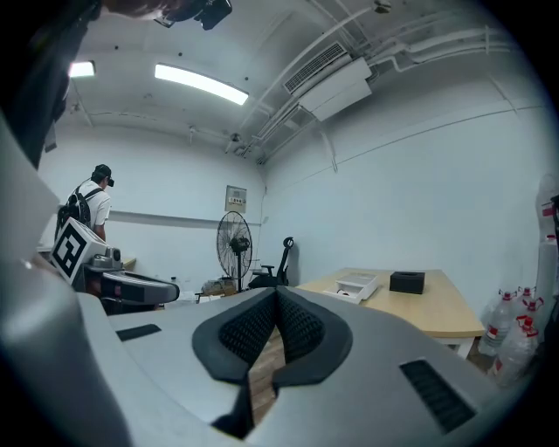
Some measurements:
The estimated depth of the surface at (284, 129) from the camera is 229.6 cm.
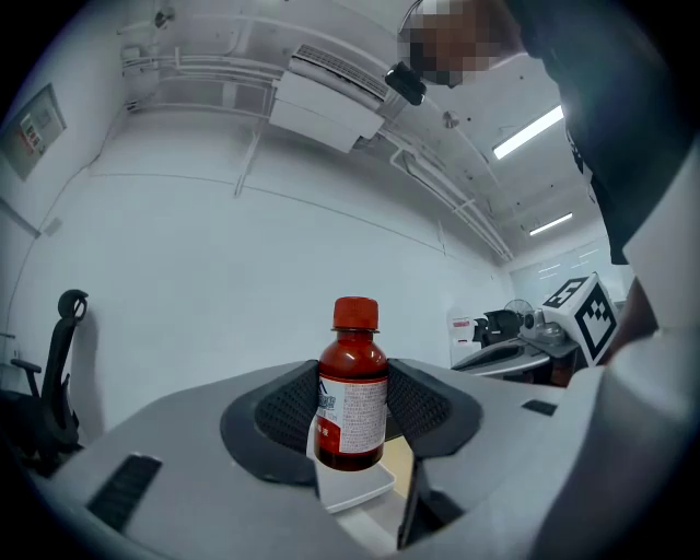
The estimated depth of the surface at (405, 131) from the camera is 150.6 cm.
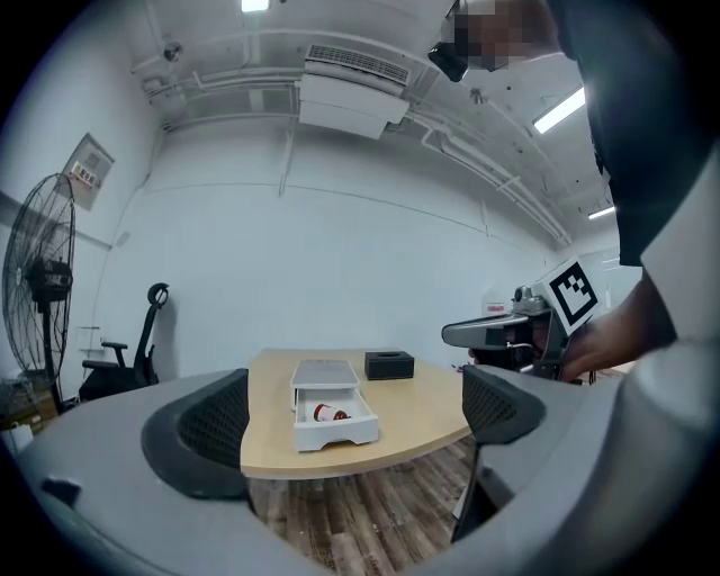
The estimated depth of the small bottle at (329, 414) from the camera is 32.6 cm.
